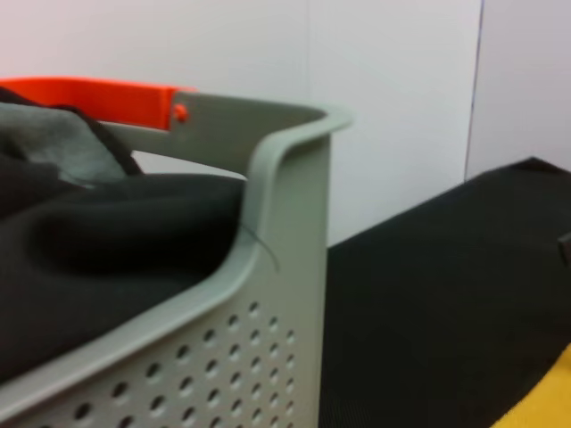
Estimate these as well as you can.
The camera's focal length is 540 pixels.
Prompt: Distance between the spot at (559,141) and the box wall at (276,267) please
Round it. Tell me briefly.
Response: They're about 28 inches apart.

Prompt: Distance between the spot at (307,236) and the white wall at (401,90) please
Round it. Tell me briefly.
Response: They're about 20 inches apart.

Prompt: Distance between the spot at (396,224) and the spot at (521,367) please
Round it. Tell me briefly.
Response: They're about 11 inches apart.

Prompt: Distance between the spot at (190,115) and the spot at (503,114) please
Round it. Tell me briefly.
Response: They're about 24 inches apart.

